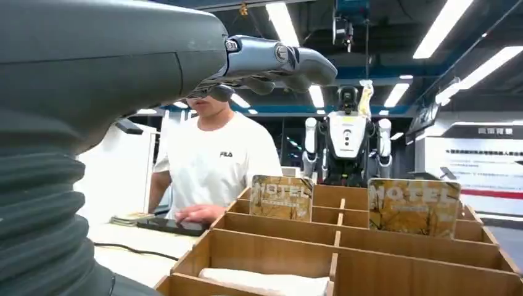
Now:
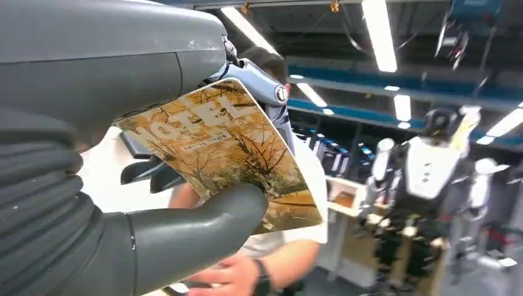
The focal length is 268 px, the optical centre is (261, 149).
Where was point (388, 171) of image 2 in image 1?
[316, 143]
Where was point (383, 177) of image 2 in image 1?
[314, 149]
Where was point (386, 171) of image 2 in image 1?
[315, 144]
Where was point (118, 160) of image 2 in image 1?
[109, 141]
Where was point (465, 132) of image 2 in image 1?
[366, 99]
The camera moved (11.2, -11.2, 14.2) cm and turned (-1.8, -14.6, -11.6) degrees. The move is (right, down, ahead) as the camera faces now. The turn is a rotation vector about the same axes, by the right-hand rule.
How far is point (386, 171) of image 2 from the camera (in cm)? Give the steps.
Same point in image 1: (315, 144)
Lens distortion: small
Corrected for the turn = (315, 144) rotated by (1.8, 14.6, 11.6) degrees = (392, 154)
Disparity in y = 154 - 171 = -17 px
Pixels from centre = 154 - 149 = 5 px
Depth = (focal length · move down - pixels from centre · move ahead) / disparity = (268 · (-11.2) - 5 · 14.2) / (-17) = (-3001.6 - 71) / (-17) = -3072.6 / (-17) = 180.7 cm
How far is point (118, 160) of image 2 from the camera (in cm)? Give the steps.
Same point in image 1: (109, 141)
Lens distortion: small
Corrected for the turn = (109, 141) rotated by (1.8, 14.6, 11.6) degrees = (194, 113)
Disparity in x = 194 - 118 = 76 px
Pixels from centre = 194 - 261 = -67 px
Depth = (focal length · move right - pixels from centre · move ahead) / disparity = (268 · 11.2 - (-67) · 14.2) / 76 = (3001.6 - (-951.4)) / 76 = 3953 / 76 = 52.0 cm
